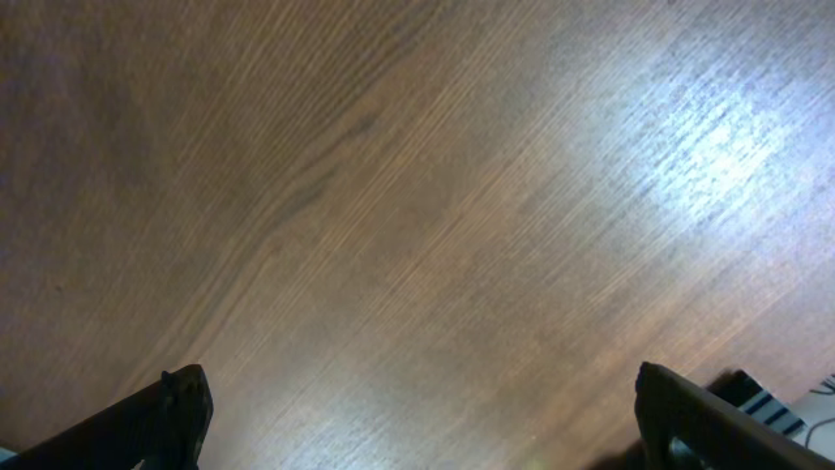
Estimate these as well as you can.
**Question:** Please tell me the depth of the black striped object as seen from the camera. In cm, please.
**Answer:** 31.1 cm.

